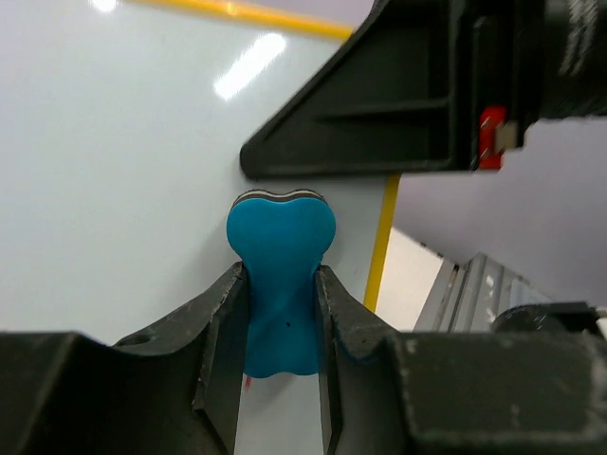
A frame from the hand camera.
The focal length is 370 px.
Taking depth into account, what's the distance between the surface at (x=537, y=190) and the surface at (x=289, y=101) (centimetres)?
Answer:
49.1 cm
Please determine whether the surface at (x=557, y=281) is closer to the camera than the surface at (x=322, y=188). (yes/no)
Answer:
no
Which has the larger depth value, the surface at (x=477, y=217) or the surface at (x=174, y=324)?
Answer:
the surface at (x=477, y=217)
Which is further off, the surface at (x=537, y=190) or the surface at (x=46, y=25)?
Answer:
the surface at (x=537, y=190)
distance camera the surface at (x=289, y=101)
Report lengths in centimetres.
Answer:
13.9 cm
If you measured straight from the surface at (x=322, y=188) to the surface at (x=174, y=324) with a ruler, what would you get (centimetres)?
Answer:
9.0 cm
